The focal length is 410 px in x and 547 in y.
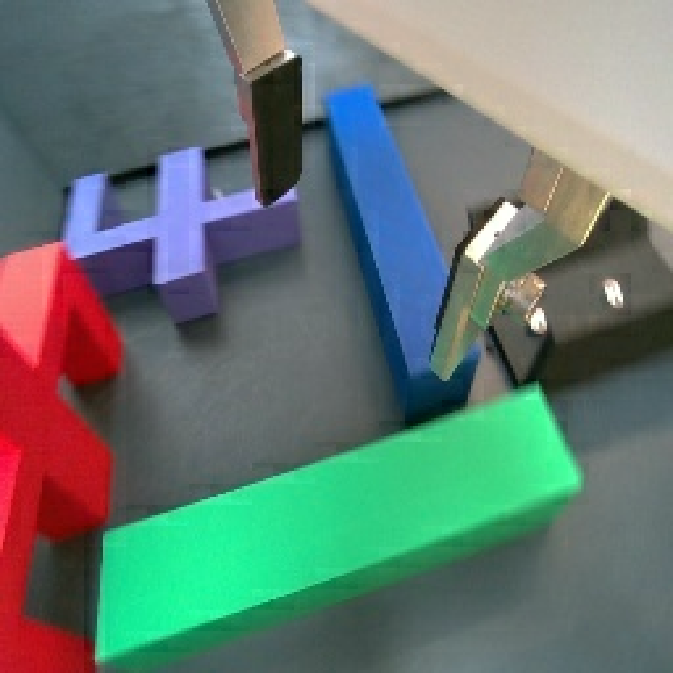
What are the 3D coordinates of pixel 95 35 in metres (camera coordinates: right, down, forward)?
(-0.184, -0.180, 0.322)

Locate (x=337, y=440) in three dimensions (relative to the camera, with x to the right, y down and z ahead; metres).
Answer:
(0.005, 0.041, 0.224)

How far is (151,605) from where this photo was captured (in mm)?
159

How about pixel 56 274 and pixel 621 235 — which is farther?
pixel 621 235

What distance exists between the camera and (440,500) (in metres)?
0.169

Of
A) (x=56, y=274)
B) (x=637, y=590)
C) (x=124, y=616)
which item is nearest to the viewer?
(x=124, y=616)

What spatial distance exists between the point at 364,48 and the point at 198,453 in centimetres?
28.0

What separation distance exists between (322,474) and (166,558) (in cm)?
6.8

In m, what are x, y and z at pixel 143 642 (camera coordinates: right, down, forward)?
(-0.070, 0.086, 0.154)

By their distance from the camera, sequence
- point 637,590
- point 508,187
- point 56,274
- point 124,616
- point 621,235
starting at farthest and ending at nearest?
point 508,187
point 621,235
point 56,274
point 637,590
point 124,616

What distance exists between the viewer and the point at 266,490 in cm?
17.7

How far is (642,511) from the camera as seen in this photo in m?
0.197

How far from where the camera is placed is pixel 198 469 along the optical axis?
0.731 ft

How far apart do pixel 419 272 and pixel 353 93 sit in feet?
0.471

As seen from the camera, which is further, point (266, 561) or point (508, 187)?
point (508, 187)

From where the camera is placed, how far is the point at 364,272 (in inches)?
10.65

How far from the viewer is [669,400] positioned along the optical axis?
22.1 centimetres

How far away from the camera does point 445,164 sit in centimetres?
32.3

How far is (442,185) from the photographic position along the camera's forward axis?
312 millimetres

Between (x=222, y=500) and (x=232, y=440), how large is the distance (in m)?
0.054

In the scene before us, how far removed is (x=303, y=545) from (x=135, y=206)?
0.851 feet

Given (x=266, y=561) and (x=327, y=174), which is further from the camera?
(x=327, y=174)

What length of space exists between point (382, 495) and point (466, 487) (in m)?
0.035
